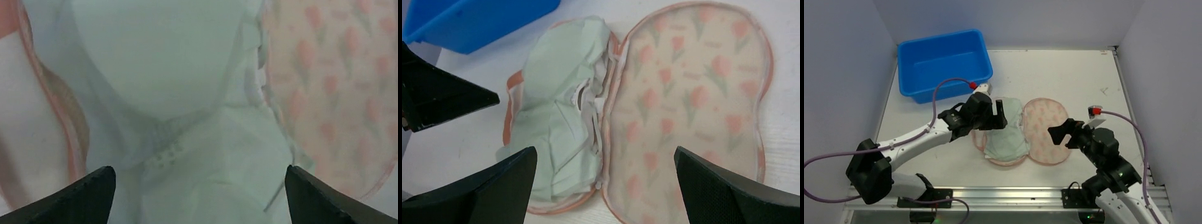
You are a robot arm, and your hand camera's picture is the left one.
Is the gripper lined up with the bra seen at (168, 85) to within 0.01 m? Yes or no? no
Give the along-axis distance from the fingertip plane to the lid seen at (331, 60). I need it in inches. 7.0 in
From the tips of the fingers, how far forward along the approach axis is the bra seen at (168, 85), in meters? 0.074 m
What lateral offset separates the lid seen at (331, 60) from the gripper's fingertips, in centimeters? 12.1 cm to the right
